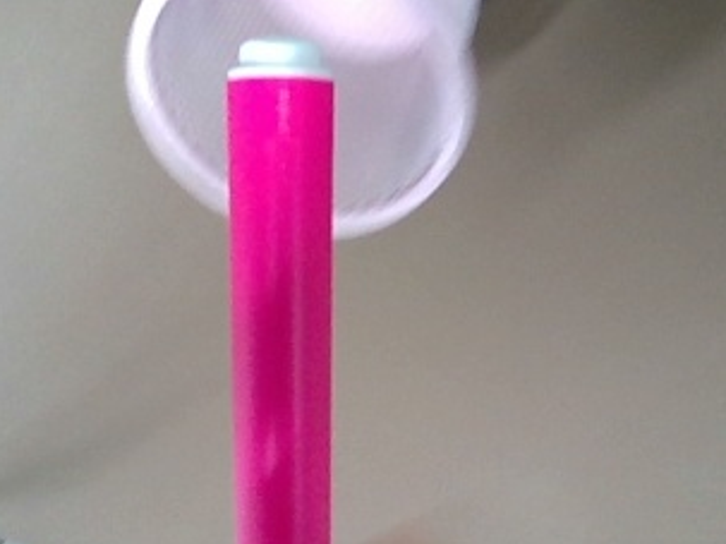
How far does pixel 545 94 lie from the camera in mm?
332

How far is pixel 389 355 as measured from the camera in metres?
0.448

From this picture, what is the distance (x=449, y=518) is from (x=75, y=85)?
1.070ft

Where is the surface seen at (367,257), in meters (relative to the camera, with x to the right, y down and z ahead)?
(0.002, -0.006, 0.405)

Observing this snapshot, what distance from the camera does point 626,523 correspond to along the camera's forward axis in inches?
20.25

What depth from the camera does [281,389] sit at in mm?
130

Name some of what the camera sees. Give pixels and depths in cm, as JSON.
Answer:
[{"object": "pink marker", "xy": [281, 353], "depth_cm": 12.8}]

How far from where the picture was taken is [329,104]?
0.127 meters

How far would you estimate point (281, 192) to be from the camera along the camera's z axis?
0.124 m

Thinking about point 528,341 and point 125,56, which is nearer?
point 125,56

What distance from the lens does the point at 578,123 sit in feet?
1.111

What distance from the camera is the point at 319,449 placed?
13.5cm

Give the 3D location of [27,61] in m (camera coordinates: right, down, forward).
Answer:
(-0.131, -0.082, 0.362)

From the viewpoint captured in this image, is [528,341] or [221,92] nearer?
[221,92]

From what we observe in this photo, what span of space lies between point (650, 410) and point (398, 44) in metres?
0.231

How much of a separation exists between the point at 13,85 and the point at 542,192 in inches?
8.46

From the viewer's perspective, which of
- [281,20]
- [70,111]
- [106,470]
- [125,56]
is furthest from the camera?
[106,470]

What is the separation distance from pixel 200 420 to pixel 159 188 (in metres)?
0.168
